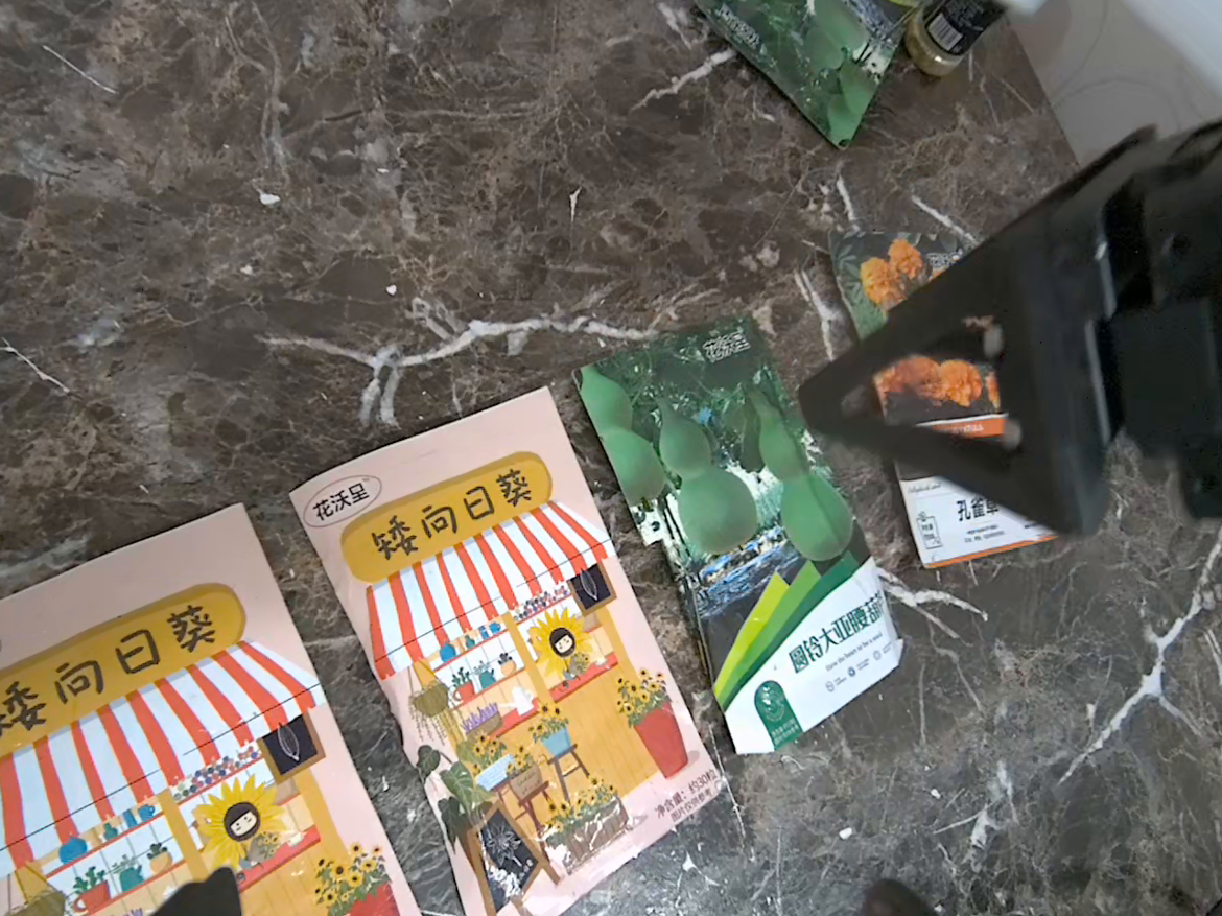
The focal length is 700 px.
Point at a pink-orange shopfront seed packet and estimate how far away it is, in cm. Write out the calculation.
Position in the image: (551, 745)
Opposite edges: (420, 435), (605, 876)
Span in the image = √((605 − 420)² + (876 − 435)²) = 478 px
Actual span ≈ 17.2 cm
Distance from the camera = focal length × actual span ÷ span in the image = 700 × 17.2 ÷ 478 = 25.2 cm
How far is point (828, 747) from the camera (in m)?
0.31
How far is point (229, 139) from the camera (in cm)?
27.8
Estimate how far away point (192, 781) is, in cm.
22.3
